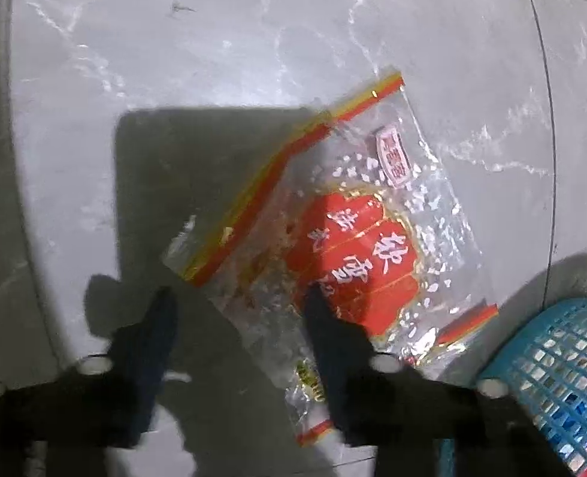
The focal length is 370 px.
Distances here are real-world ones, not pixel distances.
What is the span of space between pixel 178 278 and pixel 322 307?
54mm

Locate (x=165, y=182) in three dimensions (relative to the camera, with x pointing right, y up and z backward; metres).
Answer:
(-0.044, 0.019, -0.120)

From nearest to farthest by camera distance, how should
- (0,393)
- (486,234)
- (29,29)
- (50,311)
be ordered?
(0,393), (29,29), (50,311), (486,234)

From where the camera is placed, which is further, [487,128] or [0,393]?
[487,128]

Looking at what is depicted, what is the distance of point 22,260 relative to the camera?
11.6 centimetres

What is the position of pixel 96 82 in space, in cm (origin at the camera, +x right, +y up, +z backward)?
(-6.8, 5.4, -10.6)

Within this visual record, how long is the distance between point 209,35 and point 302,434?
0.17m

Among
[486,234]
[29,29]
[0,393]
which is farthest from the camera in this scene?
[486,234]

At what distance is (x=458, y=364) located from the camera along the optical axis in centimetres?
16.1

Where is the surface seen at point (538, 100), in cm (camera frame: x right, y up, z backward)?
(11.7, 5.9, -13.4)

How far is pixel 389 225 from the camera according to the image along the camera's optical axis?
134mm

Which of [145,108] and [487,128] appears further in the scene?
[487,128]

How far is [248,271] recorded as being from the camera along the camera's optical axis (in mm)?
129

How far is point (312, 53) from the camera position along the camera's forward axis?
0.12 m

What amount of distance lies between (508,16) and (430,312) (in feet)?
0.45

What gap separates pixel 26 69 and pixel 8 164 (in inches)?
1.48

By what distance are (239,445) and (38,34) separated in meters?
0.20

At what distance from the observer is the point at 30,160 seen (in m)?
0.11

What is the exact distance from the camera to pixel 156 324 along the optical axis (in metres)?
0.10

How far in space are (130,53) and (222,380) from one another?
0.436 feet

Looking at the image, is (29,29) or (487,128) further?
(487,128)

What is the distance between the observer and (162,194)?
121 millimetres

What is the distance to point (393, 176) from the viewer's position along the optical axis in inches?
5.14
